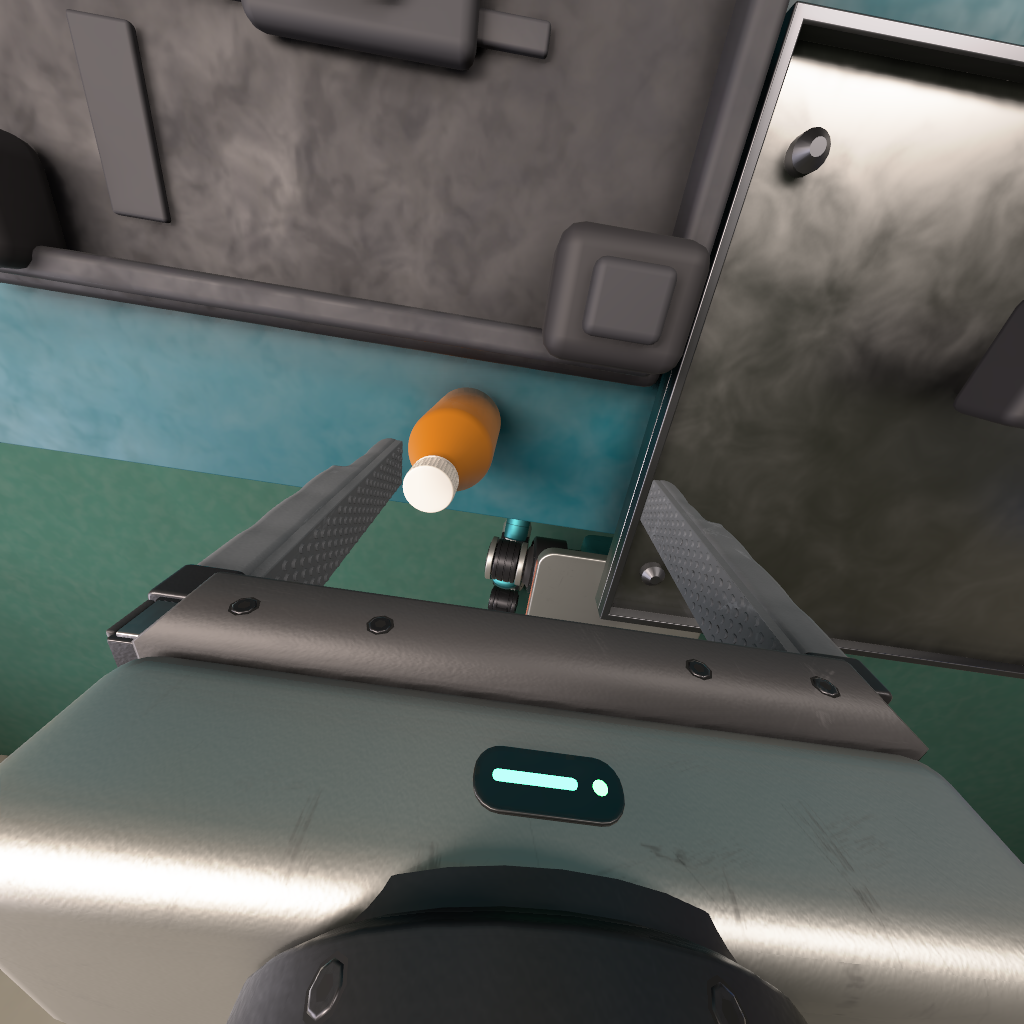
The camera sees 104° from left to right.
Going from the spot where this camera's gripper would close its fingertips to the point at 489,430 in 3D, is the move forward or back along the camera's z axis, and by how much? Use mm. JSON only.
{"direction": "forward", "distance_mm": 131}

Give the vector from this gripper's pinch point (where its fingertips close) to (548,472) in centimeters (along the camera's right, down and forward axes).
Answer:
(3.5, -3.0, 25.6)

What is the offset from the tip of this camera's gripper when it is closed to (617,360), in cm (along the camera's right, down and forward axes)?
(7.7, -10.5, 10.9)

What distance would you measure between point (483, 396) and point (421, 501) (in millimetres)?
181

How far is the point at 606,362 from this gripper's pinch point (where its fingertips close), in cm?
16.8

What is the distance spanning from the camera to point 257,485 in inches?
50.35

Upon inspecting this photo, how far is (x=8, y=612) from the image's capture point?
155.6 cm

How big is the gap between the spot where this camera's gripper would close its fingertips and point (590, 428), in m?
0.257

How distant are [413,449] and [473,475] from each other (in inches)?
1.99

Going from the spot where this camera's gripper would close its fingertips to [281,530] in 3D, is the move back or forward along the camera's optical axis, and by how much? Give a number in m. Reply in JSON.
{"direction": "back", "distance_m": 0.096}

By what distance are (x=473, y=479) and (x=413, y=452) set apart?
5.1cm

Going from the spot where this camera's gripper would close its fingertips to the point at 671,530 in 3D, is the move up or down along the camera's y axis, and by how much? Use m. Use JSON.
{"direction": "down", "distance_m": 0.024}

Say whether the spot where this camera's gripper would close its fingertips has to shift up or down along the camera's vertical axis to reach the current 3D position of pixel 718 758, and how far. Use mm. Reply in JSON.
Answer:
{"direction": "down", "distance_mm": 51}

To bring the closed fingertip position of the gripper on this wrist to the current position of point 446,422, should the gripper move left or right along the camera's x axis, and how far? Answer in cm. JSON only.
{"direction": "left", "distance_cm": 5.8}

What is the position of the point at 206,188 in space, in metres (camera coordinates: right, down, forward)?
(-0.253, -0.267, 0.329)

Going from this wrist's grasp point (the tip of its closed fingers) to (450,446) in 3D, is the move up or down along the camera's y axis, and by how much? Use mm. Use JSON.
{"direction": "up", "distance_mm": 32}

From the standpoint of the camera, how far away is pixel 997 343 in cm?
31.1

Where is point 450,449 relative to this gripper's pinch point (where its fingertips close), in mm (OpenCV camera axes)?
(-52, -30, 82)

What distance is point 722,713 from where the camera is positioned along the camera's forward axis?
0.065m

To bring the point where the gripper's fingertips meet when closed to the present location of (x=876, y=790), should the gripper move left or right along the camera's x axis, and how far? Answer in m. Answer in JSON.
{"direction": "right", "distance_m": 0.044}
